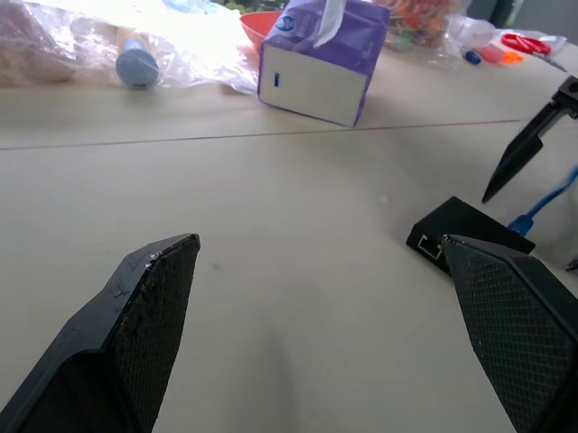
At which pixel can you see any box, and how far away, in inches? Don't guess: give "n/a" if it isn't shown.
(456, 217), 8.0 inches

